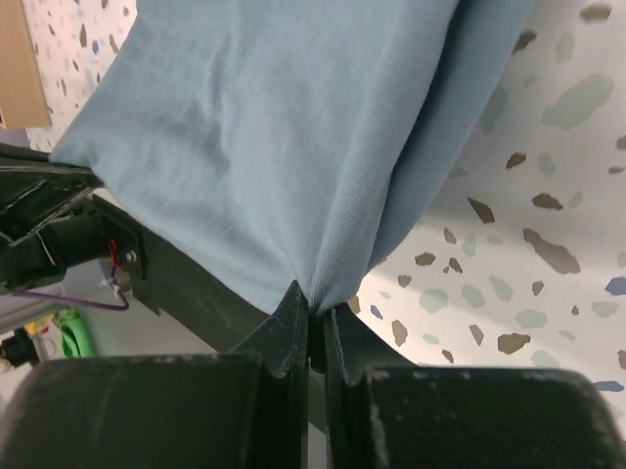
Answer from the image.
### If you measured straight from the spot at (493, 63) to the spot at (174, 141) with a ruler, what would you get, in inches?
Measured in 3D, the distance from the spot at (493, 63) to the spot at (174, 141) is 8.1 in.

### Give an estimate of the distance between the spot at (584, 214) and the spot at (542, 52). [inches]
The segment joining the spot at (584, 214) and the spot at (542, 52) has a length of 3.0 in.

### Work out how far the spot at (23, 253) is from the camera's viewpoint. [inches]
The depth of the spot at (23, 253) is 16.3 in.

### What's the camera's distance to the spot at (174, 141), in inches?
In this image, the depth of the spot at (174, 141) is roughly 10.6 in.

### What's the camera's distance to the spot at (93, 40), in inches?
The range from the camera to the spot at (93, 40) is 15.7 in.

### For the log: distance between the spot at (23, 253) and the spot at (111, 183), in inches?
The segment joining the spot at (23, 253) and the spot at (111, 183) has a length of 8.8 in.

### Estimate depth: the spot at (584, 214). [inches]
The spot at (584, 214) lies at roughly 6.9 in from the camera.

